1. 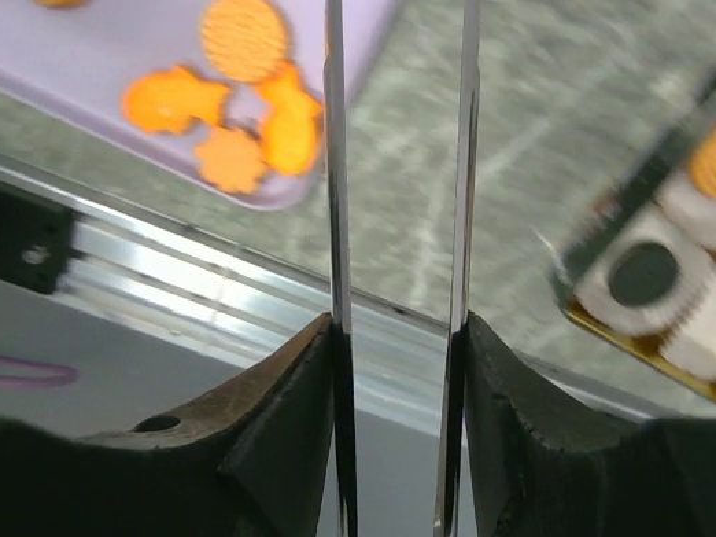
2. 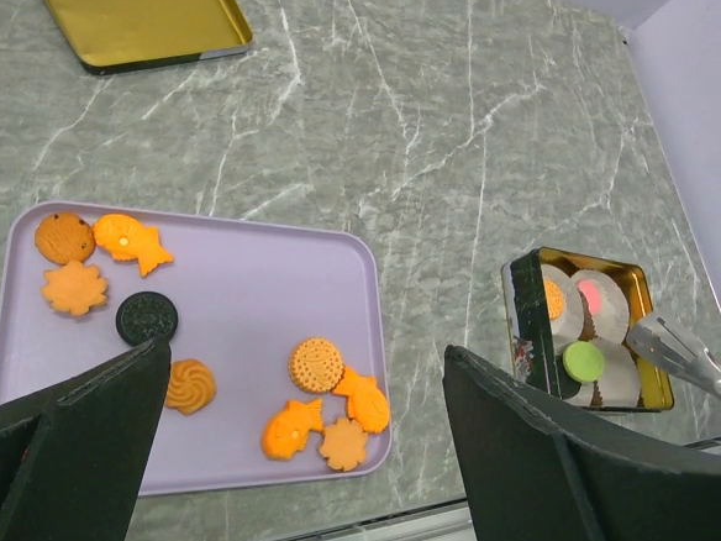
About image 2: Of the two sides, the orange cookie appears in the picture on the left.
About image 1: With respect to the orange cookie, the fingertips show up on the right side of the frame.
